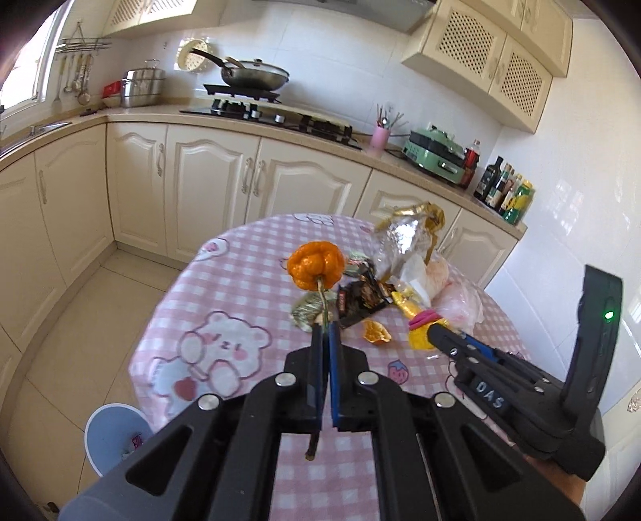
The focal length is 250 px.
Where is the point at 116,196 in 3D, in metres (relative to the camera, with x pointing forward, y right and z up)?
(0.866, -1.023, 0.355)

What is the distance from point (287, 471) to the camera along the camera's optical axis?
134 millimetres

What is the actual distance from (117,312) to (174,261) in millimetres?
408

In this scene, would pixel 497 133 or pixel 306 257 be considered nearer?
pixel 306 257

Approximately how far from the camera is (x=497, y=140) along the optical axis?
1117mm

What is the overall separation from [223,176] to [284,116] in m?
0.325

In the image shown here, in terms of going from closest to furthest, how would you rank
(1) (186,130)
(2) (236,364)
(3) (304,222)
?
(2) (236,364) → (3) (304,222) → (1) (186,130)

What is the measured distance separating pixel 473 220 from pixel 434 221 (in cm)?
75.0

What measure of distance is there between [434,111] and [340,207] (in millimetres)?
898

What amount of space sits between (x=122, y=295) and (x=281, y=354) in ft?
3.722

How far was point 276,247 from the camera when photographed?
34.7cm

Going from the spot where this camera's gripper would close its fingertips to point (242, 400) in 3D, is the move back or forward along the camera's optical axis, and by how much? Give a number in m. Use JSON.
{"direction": "back", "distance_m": 0.058}

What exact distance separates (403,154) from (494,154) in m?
0.654

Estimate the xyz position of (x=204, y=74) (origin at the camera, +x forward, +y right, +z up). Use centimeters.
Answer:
(96.9, -68.7, 111.9)

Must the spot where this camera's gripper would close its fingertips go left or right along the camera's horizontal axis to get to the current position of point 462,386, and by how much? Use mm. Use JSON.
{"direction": "right", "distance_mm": 78}

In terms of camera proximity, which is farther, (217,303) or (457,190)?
(457,190)

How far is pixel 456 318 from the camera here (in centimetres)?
27.8

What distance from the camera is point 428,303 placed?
284 mm

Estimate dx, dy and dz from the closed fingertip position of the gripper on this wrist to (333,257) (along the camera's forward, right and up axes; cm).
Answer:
(3.8, 0.8, 4.2)

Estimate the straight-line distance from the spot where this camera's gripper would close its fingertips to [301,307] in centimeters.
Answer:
12.9

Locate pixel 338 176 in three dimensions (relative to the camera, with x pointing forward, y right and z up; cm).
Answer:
(82.9, 5.5, 32.3)

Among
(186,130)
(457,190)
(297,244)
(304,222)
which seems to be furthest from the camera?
(457,190)

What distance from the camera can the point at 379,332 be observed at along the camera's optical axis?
26.9cm

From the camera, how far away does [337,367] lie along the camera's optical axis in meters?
0.086

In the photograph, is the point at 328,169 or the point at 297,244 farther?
the point at 328,169

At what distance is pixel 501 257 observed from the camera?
0.991 m

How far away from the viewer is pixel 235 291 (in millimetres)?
260
